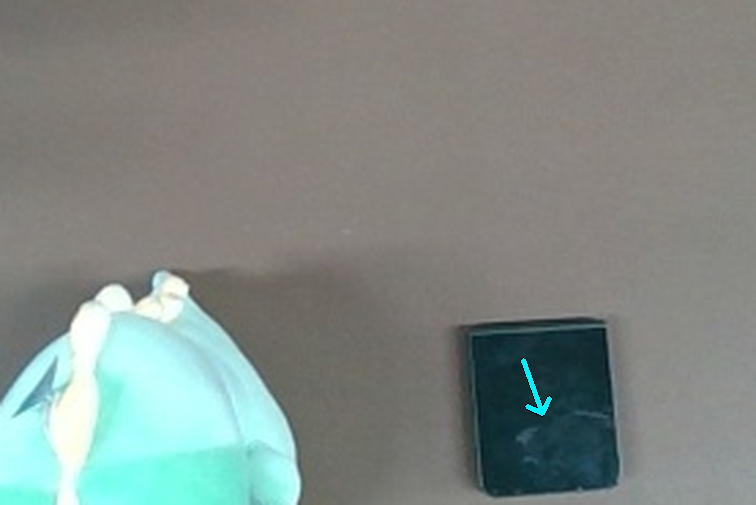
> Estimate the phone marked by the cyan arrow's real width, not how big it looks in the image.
73 millimeters.
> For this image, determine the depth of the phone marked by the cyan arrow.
536 millimeters.
